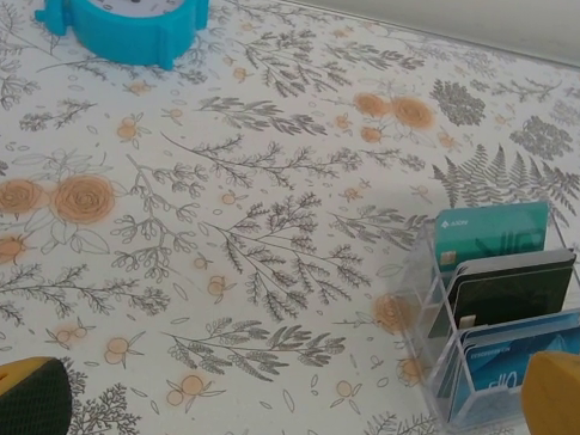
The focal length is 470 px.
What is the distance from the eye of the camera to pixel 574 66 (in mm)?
554

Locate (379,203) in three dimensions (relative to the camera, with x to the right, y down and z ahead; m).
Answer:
(0.070, -0.011, 0.370)

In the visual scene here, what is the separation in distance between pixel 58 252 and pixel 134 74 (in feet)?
0.556

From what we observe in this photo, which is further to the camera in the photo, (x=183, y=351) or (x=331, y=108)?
(x=331, y=108)

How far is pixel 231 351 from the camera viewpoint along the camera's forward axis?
0.928 ft

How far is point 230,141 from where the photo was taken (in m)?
0.369

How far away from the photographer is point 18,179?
0.310 meters

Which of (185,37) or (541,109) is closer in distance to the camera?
(185,37)

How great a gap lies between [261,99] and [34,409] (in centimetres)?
34.7

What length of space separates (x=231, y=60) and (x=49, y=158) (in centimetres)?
18.0

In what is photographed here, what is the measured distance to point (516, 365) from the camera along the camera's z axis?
279 mm

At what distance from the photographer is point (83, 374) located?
0.257m

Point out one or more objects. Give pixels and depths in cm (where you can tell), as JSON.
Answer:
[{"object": "clear card rack", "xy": [501, 317]}, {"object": "blue alarm clock", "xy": [128, 2], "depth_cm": 38.8}]

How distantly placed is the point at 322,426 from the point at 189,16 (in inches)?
12.84

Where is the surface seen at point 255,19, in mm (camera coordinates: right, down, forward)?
(-34, -196, 459)

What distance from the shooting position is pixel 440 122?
1.445 ft

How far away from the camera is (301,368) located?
287mm

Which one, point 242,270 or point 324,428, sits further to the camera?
point 242,270
